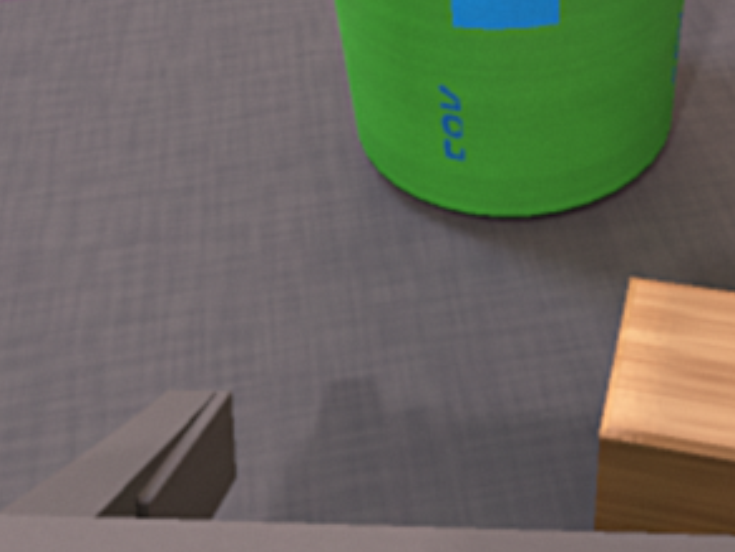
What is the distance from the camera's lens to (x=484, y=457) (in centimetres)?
16.5

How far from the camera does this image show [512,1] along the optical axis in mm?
160

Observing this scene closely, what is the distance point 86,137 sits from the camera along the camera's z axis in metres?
0.234

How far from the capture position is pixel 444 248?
19.8cm

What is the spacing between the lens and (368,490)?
6.48 inches

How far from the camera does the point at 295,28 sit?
0.830 feet

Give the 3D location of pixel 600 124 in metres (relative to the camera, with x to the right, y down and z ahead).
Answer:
(0.041, -0.027, 0.181)

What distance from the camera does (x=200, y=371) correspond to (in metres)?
0.185

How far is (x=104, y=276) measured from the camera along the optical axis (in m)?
0.204

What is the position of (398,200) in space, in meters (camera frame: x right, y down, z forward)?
(0.006, -0.015, 0.208)
